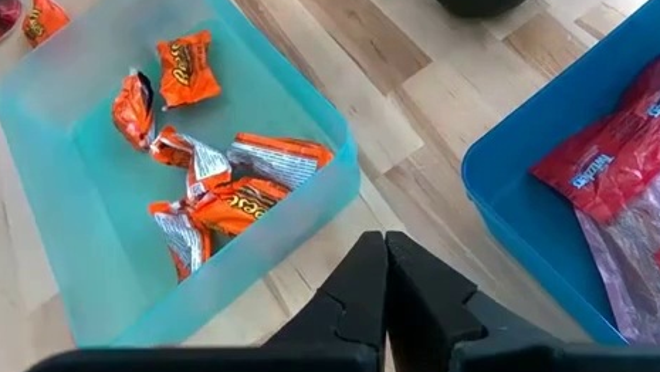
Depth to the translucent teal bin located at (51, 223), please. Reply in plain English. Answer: 0.297 metres.
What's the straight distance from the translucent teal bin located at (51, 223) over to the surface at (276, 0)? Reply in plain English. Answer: 0.248 metres or so.
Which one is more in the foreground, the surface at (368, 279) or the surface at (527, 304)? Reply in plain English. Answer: That's the surface at (368, 279).
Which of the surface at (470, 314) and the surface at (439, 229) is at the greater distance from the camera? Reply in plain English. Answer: The surface at (439, 229) is the farther one.
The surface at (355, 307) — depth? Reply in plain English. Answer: 0.069 metres, roughly.
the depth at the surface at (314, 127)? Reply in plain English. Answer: Its depth is about 0.333 metres.
